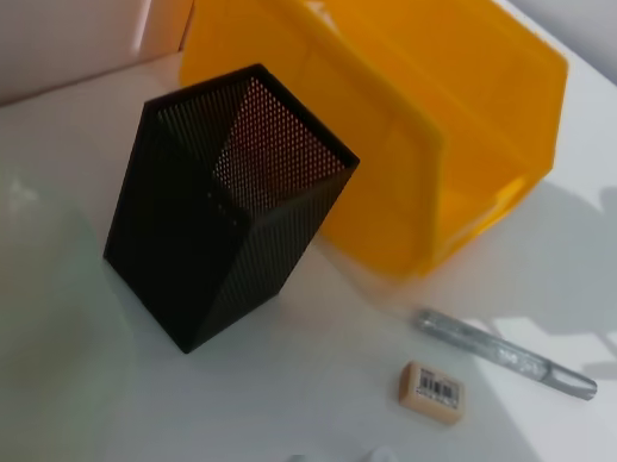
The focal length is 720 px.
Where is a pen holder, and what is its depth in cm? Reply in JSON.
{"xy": [226, 201], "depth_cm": 29.1}
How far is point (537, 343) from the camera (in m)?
0.45
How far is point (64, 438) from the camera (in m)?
0.28
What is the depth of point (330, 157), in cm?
34.0
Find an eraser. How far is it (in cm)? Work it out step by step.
Location: (434, 389)
Opposite edges: (423, 414), (441, 371)
Apparent span = √((441 − 423)² + (414 − 371)²) = 47 px
True span ≈ 2.5 cm
Depth = focal length × true span / apparent span = 720 × 2.5 / 47 = 38.3 cm
